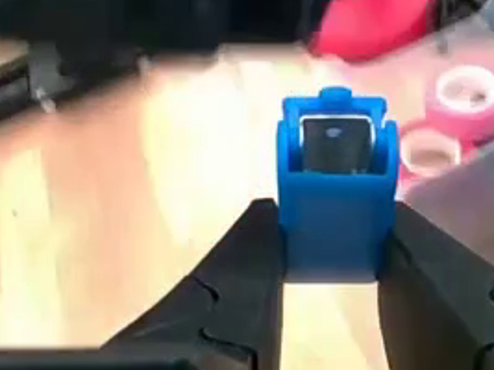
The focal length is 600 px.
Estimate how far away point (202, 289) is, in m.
0.07
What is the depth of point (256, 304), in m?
0.07
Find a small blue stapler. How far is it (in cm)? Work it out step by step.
Pixel: (335, 171)
Edges: (338, 87), (338, 280)
Apparent size = 280 − 87 = 193 px
Physical size ≈ 3.1 cm
Depth = focal length × physical size ÷ apparent size = 600 × 3.1 ÷ 193 = 9.6 cm
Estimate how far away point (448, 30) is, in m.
0.55
